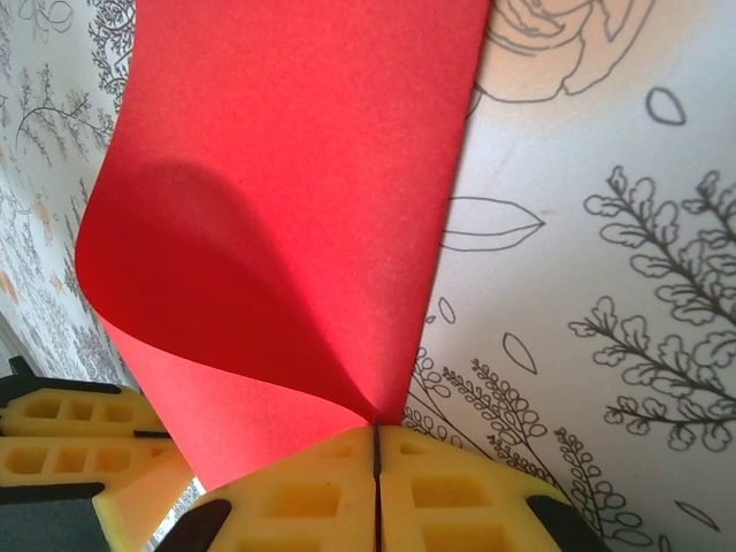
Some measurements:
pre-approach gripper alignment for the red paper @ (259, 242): 2.5 cm left, 3.8 cm up
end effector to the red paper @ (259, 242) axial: 1.9 cm
